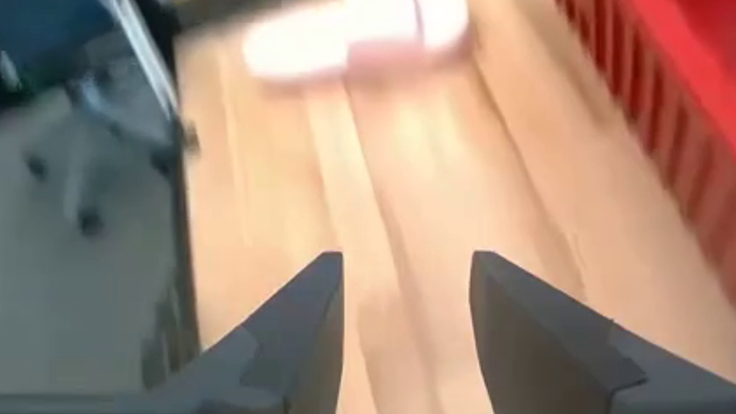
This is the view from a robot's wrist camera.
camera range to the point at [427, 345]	467 millimetres
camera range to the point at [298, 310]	80 millimetres
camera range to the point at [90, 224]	1756 millimetres
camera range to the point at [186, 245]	584 millimetres
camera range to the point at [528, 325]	80 millimetres
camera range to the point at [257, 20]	696 millimetres
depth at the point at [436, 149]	540 millimetres
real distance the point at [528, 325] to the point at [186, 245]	546 millimetres
